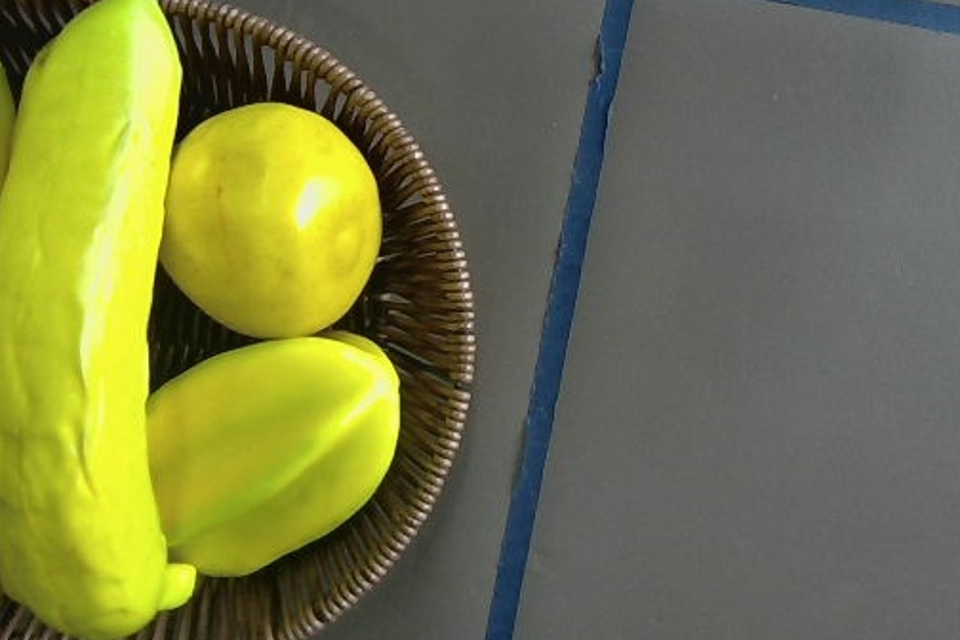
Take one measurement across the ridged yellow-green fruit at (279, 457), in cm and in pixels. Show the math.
Actual size ≈ 6.3 cm
Opposite edges: (255, 346), (299, 547)
Size in the image = √((299 - 255)² + (547 - 346)²) = 206 px
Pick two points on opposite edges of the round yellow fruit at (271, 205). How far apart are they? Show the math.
Actual size ≈ 7.1 cm
Opposite edges: (271, 103), (271, 338)
Size in the image = 338 - 103 = 235 px
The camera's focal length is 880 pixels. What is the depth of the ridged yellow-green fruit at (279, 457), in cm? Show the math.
Distance from the camera = focal length × actual size / size in the image = 880 × 6.3 / 206 = 26.9 cm
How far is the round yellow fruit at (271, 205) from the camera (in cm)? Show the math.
Distance from the camera = focal length × actual size / size in the image = 880 × 7.1 / 235 = 26.6 cm
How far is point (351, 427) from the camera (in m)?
0.26
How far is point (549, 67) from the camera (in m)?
0.33
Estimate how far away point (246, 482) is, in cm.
26.2
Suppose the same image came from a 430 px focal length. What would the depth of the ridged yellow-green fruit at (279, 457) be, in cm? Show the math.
Distance from the camera = focal length × actual size / size in the image = 430 × 6.3 / 206 = 13.2 cm
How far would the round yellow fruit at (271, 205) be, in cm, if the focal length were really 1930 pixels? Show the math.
Distance from the camera = focal length × actual size / size in the image = 1930 × 7.1 / 235 = 58.3 cm
